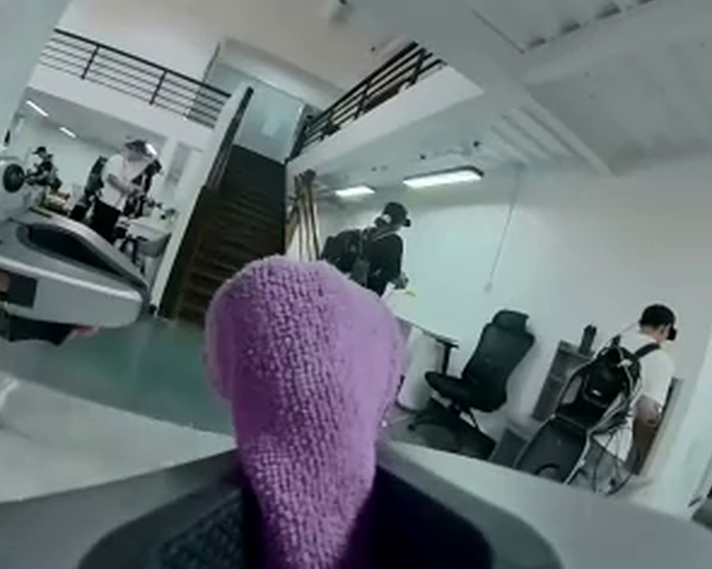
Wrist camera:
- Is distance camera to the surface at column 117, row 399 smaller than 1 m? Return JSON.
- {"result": false}
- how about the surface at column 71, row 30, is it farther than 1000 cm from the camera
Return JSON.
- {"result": false}
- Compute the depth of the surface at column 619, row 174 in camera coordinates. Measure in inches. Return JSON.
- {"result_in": 95.2}
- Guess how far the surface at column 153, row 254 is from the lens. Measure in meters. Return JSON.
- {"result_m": 2.951}
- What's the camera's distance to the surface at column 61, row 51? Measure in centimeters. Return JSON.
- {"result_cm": 456.1}
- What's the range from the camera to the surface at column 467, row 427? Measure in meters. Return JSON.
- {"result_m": 2.965}
